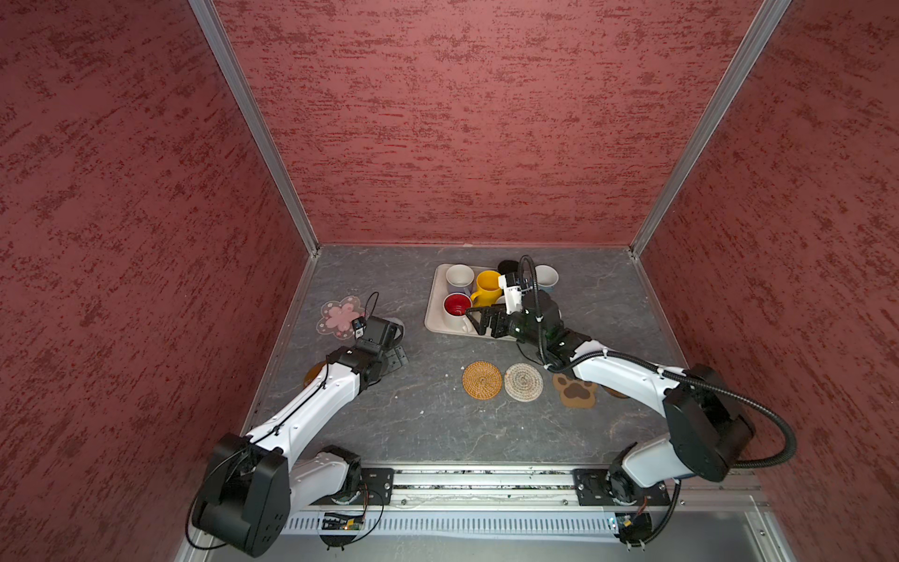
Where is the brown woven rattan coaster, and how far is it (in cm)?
(482, 380), 91.8 cm
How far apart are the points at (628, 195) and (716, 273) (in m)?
0.35
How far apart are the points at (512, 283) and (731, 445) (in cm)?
44.1
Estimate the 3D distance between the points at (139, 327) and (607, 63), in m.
1.10
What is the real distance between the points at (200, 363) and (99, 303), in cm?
25.7
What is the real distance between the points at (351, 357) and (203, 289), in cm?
41.2
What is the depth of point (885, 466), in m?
0.54
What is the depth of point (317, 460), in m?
0.61
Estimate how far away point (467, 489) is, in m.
0.77
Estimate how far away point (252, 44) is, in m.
0.78
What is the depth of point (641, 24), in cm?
74.0
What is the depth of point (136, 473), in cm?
59.8
